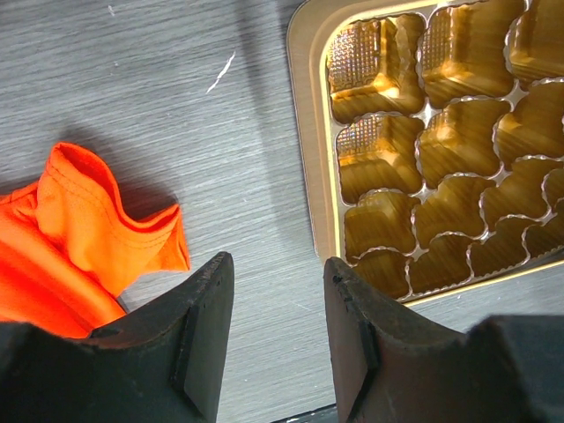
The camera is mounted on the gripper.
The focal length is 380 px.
Before grasping the gold tin located at (477, 121), does the gripper need to go left?
No
How far away from the fingertips is the orange cloth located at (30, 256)? [cm]
About 15.7 centimetres.
Suppose you drive the end effector forward by 12 centimetres. Would you still come up short of the gold tin located at (477, 121)?
No
